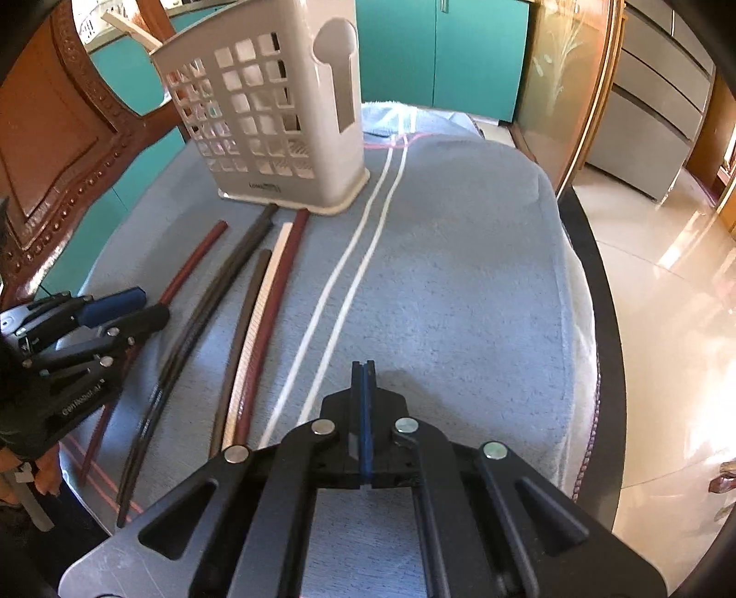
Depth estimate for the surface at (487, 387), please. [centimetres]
11.8 cm, roughly.

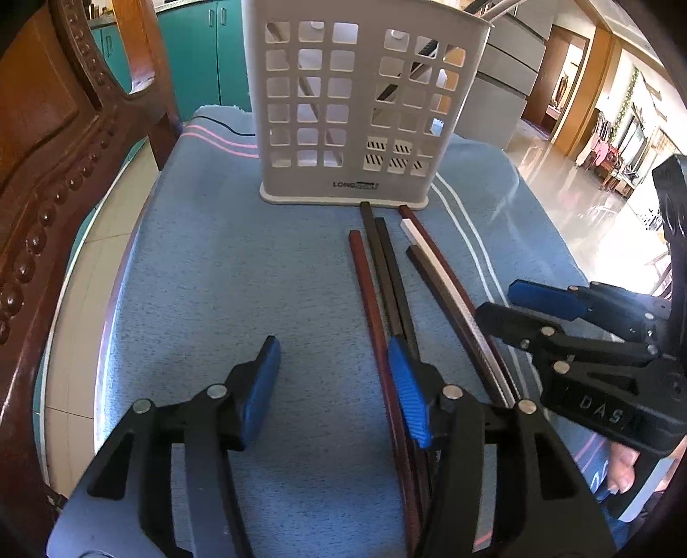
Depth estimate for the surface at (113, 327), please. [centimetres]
9.6 cm, roughly.

